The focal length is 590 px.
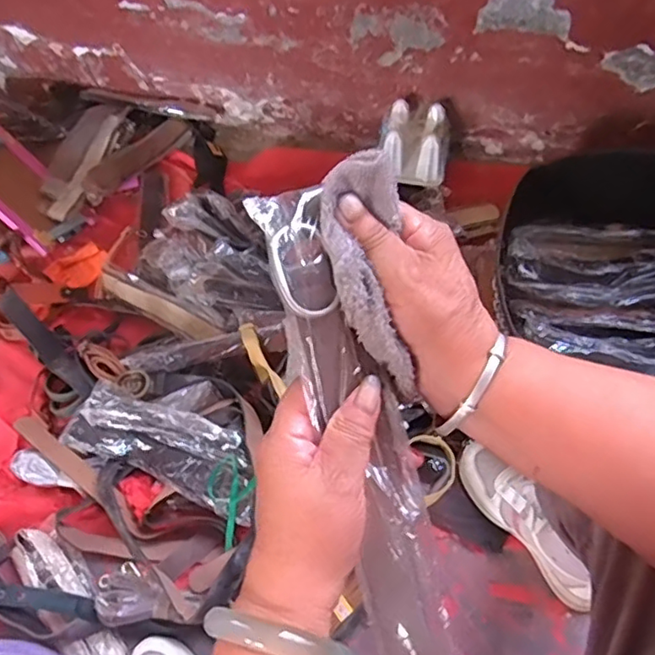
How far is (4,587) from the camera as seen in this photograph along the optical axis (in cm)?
73.4

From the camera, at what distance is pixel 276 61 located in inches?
41.09

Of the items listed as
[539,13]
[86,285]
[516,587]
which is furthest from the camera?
[86,285]

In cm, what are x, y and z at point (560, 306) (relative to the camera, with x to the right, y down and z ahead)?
(34.4, -3.0, 87.2)

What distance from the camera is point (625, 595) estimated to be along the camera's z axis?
1.262 ft

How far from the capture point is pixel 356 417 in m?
0.30

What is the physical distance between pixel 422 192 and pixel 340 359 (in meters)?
0.78

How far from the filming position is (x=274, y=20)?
38.47 inches

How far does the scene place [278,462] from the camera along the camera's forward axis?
11.42 inches

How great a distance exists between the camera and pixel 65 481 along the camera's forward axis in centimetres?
80.3

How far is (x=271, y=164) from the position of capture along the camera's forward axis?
112.1cm

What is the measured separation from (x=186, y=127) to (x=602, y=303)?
0.83 meters

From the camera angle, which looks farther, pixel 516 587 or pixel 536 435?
pixel 516 587

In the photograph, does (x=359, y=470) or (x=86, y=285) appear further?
(x=86, y=285)

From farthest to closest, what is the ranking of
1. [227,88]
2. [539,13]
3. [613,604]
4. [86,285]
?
1. [227,88]
2. [86,285]
3. [539,13]
4. [613,604]

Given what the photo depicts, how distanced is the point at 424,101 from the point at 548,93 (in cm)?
20.3

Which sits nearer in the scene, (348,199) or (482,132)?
(348,199)

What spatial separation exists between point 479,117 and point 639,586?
877mm

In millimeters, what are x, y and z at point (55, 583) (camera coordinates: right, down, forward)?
(-353, 333, 756)

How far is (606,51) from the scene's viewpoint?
908 millimetres

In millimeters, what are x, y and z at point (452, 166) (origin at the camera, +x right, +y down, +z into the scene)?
(245, -314, 1161)

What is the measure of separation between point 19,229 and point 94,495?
45.0 cm

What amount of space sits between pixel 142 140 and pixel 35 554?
734mm
